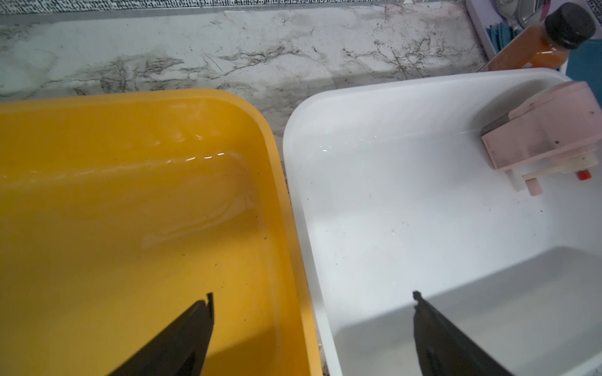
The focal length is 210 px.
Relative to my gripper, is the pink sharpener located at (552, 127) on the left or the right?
Right.
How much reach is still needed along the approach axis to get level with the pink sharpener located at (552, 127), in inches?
About 5.9 in.
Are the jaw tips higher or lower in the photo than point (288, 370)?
Higher.
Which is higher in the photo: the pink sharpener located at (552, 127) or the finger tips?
The pink sharpener located at (552, 127).
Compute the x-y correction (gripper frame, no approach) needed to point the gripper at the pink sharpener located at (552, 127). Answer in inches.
9.6 in right and 1.9 in up.
